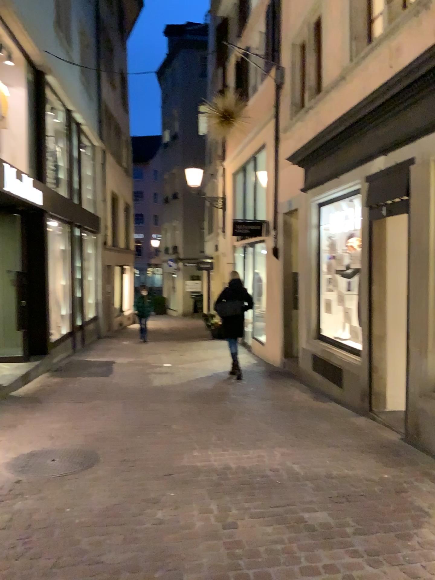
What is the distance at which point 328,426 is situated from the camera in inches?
186

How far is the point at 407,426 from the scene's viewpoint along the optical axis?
13.7 feet

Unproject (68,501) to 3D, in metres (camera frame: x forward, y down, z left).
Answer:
(3.17, 1.43, 0.98)

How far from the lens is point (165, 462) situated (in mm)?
3883

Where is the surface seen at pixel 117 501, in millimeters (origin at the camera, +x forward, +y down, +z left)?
(3176, 1431, 651)

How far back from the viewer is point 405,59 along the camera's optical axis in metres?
4.04

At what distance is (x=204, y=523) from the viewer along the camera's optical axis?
2863mm

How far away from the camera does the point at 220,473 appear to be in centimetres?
362

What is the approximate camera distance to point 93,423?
4898 mm

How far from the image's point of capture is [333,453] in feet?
13.1

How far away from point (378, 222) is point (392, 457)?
2.17m

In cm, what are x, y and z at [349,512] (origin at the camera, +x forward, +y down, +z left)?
(295, 140, -81)

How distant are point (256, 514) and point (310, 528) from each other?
351 millimetres

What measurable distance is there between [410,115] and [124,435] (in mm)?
3867

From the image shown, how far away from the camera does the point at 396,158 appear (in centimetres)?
436
